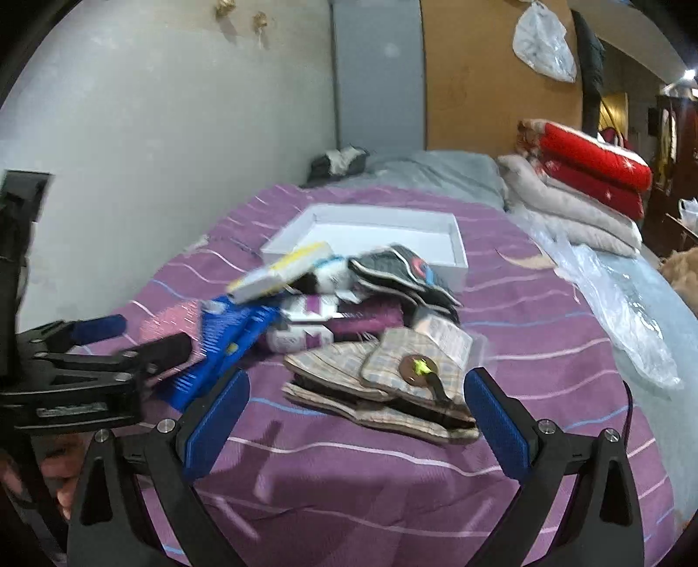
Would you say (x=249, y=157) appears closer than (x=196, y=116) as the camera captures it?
No

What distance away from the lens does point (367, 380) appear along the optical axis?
158mm

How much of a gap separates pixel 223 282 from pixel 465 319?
291mm

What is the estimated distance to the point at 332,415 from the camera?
16.9 centimetres

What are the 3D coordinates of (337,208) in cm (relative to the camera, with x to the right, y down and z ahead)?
(-3.3, -15.9, 49.0)

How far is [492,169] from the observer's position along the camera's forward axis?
0.86m

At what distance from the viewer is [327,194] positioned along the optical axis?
584mm

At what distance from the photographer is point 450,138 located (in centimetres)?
102.9

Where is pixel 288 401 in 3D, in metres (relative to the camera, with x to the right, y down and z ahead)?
(-0.049, 0.079, 0.181)

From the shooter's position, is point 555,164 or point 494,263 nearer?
point 494,263

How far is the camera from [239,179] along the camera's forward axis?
0.65 m

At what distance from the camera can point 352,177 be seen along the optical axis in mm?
921

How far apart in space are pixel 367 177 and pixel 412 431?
2.725 feet

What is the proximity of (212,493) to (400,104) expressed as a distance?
1.38m

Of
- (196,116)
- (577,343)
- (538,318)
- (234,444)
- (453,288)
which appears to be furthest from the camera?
(196,116)

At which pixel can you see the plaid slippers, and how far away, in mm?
[392,384], 156 mm

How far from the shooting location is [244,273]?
0.35 m

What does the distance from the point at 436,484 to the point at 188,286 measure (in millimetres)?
333
